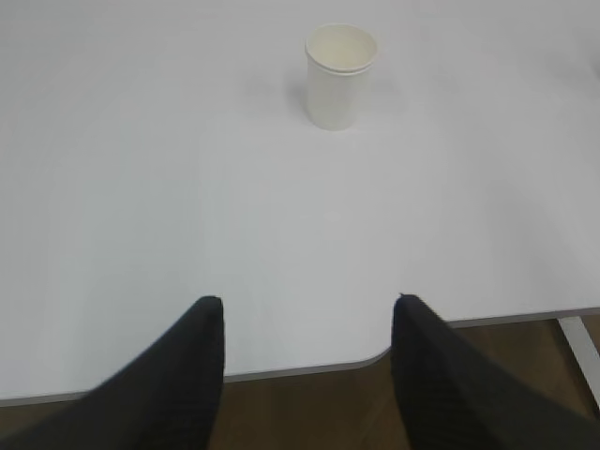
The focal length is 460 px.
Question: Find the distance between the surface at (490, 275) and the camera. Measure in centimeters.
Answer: 40.7 cm

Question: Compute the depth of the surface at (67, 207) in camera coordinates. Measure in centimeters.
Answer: 42.3 cm

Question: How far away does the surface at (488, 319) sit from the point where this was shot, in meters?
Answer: 0.389 m

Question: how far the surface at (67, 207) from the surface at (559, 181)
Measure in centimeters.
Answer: 48.0 cm

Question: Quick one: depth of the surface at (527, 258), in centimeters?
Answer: 41.9 cm

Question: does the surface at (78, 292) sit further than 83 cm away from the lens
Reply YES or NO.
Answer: NO

